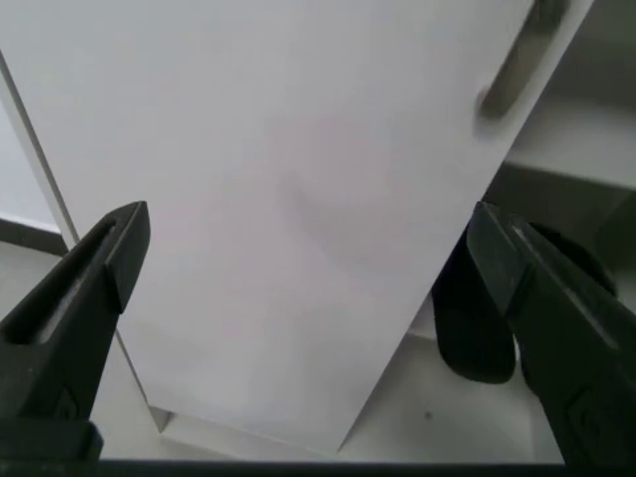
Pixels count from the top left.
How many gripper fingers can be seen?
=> Two
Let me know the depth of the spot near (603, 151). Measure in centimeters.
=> 27.8 cm.
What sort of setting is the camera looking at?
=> Beside a piece of white furniture indoors
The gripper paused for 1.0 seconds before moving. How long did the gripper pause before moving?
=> 1.0 seconds
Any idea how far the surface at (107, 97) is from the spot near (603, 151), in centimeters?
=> 31.3 cm.
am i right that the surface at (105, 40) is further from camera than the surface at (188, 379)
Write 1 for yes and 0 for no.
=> 0
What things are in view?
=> White door panel, grey handle, black object, gripper fingers
